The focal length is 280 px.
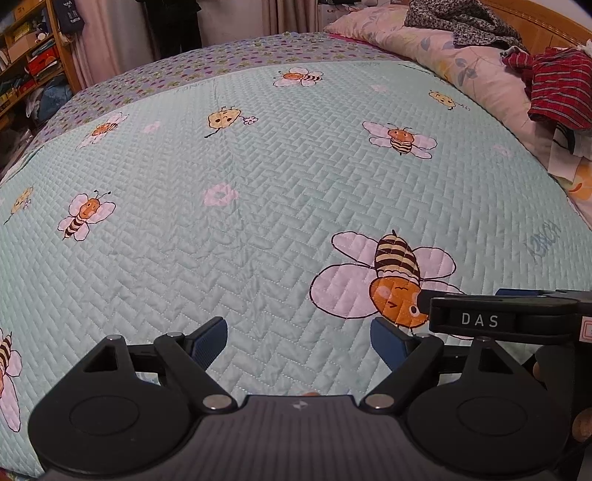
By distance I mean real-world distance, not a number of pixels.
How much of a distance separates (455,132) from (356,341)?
1.662ft

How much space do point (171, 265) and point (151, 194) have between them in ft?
0.510

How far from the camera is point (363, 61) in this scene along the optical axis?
803 mm

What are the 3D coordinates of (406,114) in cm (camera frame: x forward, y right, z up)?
(52.3, 23.6, 31.3)

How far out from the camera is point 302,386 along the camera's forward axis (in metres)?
0.224

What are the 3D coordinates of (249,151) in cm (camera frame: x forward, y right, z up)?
(43.6, -8.3, 17.4)

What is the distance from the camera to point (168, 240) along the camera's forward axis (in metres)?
0.325

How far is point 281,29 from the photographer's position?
1.792 metres

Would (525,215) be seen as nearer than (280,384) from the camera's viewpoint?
No

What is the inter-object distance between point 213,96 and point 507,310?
0.746 metres

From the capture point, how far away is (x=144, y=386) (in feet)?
0.198

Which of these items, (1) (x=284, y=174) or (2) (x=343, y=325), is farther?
(1) (x=284, y=174)

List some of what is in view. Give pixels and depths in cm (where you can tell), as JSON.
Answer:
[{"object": "wooden headboard", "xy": [547, 22]}, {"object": "pale quilt", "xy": [258, 221], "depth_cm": 33.8}]

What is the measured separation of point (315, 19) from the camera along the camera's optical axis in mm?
1686

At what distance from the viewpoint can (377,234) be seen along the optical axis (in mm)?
321

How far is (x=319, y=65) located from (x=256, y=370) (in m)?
0.896

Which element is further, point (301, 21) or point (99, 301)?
point (301, 21)

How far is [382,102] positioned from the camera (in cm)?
55.6
